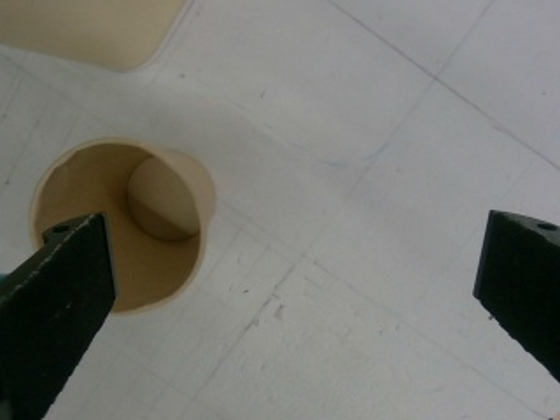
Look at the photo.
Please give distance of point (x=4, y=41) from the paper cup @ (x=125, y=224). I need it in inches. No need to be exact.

Looks like 4 inches.

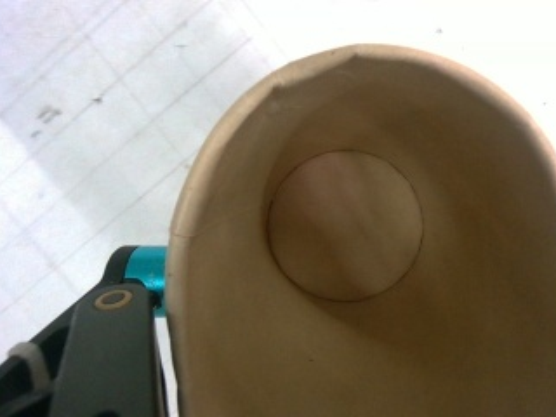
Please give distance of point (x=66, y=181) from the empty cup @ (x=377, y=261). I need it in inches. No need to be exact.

Looks like 5 inches.

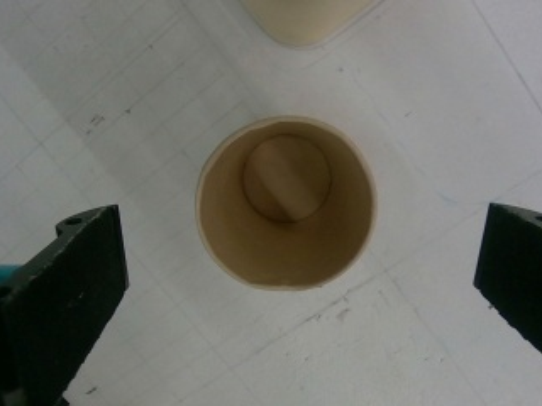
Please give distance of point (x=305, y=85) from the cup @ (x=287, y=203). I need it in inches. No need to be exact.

Looks like 3 inches.

